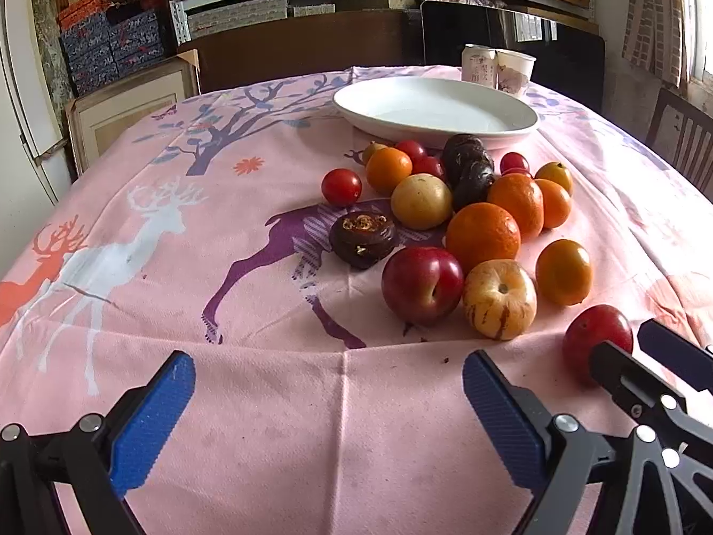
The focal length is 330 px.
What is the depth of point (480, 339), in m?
0.15
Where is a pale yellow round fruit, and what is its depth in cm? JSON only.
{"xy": [420, 201], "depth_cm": 20.8}
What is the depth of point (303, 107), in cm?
46.5
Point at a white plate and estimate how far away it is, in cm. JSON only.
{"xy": [429, 110], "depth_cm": 39.7}
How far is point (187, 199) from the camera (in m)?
0.29
